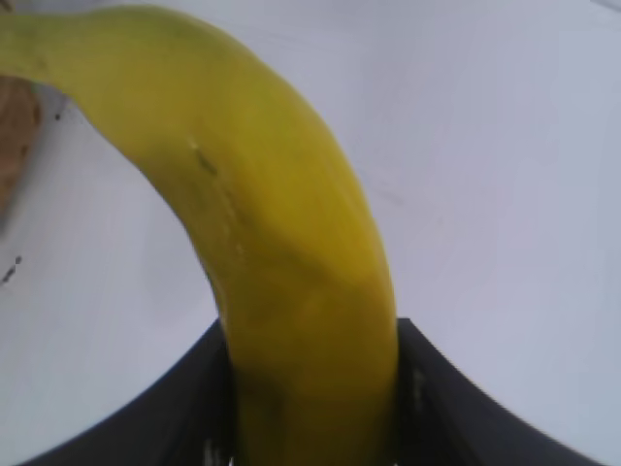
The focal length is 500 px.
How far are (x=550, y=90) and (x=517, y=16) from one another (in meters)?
0.055

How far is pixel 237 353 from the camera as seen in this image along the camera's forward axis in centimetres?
9.1

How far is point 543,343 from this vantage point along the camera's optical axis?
1.061 feet

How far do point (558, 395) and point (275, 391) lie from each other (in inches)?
11.64

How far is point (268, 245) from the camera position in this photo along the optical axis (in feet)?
0.279

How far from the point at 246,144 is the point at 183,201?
0.015m

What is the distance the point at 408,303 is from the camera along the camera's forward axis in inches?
12.46

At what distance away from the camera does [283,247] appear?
3.34 inches

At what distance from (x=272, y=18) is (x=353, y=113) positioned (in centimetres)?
8.0

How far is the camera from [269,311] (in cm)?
8.8

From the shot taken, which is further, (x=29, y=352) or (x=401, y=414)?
(x=29, y=352)

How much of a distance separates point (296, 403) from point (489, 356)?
0.863 ft

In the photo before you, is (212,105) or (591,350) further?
(591,350)

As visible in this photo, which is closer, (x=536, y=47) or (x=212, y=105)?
(x=212, y=105)

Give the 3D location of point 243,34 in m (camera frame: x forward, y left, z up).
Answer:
(0.319, 0.045, 0.120)

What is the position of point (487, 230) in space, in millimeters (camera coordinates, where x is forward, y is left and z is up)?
(325, -113, -5)

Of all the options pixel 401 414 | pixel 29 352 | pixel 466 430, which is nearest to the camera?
pixel 466 430

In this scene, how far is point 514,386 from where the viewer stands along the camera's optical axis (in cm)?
31.9

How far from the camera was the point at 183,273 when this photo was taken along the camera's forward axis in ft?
0.999

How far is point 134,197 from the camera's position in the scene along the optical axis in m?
0.305

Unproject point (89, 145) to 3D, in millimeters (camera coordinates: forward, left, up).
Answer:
(305, 136, 47)

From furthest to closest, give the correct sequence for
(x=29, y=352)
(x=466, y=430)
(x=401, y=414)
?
1. (x=29, y=352)
2. (x=401, y=414)
3. (x=466, y=430)
